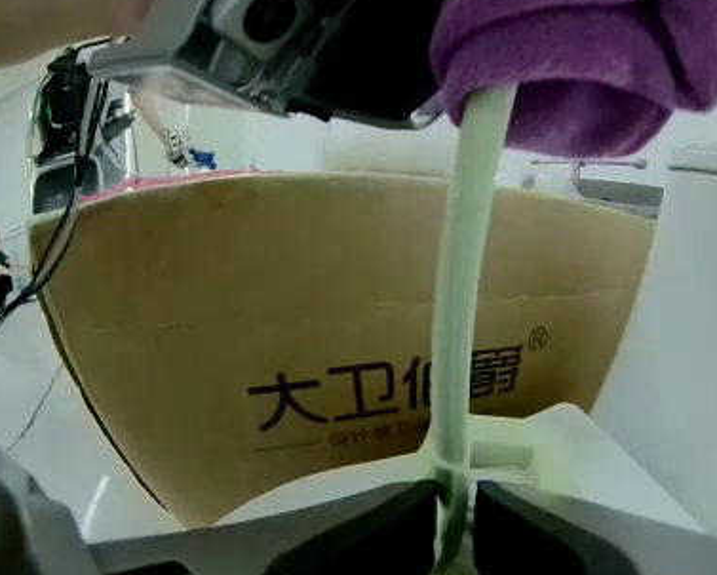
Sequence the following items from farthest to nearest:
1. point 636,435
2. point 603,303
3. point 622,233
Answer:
point 603,303 > point 622,233 > point 636,435

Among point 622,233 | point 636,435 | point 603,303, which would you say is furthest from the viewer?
point 603,303

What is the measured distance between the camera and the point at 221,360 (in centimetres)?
29.6

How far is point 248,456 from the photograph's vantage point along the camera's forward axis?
328 millimetres

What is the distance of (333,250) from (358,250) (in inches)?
0.89

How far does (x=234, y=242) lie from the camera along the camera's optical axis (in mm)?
264

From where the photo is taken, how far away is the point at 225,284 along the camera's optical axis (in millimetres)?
274

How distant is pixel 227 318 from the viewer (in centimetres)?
28.4

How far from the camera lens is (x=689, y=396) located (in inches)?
5.09

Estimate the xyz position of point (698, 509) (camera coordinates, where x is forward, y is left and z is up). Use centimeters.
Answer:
(8.5, -29.0, -19.1)

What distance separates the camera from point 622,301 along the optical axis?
0.332 metres

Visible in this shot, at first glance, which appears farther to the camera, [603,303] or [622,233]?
[603,303]

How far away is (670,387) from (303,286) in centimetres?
37.0

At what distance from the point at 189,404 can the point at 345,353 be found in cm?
18.8

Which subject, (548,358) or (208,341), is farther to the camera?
(548,358)

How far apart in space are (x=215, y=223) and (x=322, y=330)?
0.138 meters

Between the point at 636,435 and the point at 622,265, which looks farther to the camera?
the point at 622,265

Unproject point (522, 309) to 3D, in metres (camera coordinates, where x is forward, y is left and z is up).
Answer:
(0.328, -0.208, -0.023)

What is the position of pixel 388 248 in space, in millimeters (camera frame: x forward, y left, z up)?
(281, -28, 38)

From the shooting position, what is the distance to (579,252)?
0.994ft

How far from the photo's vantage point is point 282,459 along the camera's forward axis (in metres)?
0.334

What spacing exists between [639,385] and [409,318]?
264mm

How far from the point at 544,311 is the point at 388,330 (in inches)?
8.60
